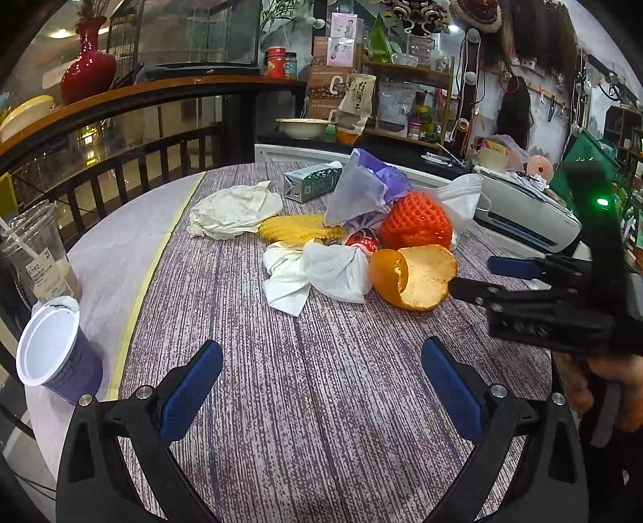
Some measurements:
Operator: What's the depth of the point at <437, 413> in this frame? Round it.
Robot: 15 centimeters
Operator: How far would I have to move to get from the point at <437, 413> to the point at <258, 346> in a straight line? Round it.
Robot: 15 centimeters
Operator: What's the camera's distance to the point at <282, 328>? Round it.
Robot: 21 centimeters
